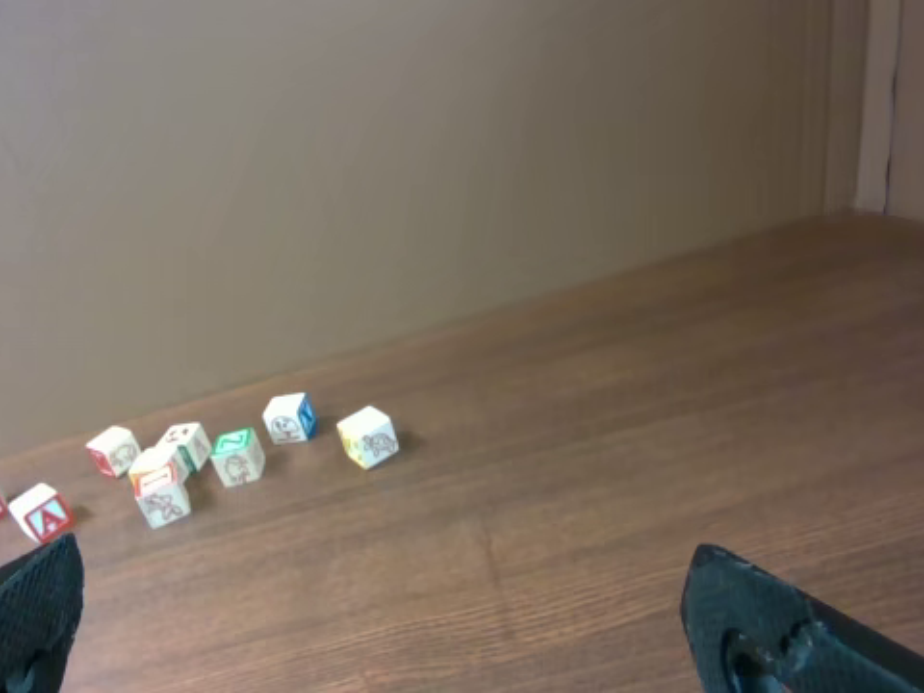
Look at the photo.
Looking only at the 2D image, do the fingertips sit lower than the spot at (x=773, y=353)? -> yes
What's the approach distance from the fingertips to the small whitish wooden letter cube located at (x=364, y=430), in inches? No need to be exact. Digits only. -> 12
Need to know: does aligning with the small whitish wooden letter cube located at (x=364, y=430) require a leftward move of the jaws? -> yes
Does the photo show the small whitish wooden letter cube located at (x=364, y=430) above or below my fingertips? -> above
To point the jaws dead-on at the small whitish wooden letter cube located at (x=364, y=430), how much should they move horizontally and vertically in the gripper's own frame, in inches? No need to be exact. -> 1 to the left and 7 down
